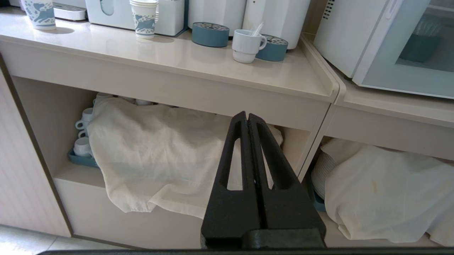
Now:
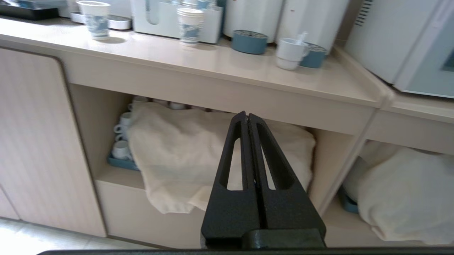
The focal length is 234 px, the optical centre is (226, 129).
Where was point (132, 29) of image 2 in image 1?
[87, 20]
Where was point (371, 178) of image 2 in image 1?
[337, 176]
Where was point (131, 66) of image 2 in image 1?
[73, 58]
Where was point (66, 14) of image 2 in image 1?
[16, 3]
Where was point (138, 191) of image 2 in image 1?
[99, 189]
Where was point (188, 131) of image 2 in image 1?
[150, 128]
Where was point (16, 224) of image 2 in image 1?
out of view
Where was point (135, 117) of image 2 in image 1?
[96, 113]
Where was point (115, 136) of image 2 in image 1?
[78, 132]
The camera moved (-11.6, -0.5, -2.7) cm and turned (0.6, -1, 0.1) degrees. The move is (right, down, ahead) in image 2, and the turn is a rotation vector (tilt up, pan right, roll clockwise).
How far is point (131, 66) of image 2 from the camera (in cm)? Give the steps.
Same point in image 1: (73, 58)
Lens distortion: small
Without the rotation = (73, 58) rotated by (-0.6, 1, -0.1) degrees = (79, 62)
Parallax in x = 79 - 131 = -52 px
Pixels from centre = 79 - 226 = -147 px
Depth = (focal length * move right - pixels from centre * move ahead) / parallax = (234 * (-11.6) - (-147) * (-2.7)) / (-52) = (-2714.4 - 396.9) / (-52) = -3111.3 / (-52) = 59.8 cm
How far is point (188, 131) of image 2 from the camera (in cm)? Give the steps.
Same point in image 1: (150, 128)
Lens distortion: small
Without the rotation = (150, 128) rotated by (-0.6, 1, -0.1) degrees = (154, 131)
Parallax in x = 154 - 188 = -34 px
Pixels from centre = 154 - 226 = -72 px
Depth = (focal length * move right - pixels from centre * move ahead) / parallax = (234 * (-11.6) - (-72) * (-2.7)) / (-34) = (-2714.4 - 194.4) / (-34) = -2908.8 / (-34) = 85.6 cm
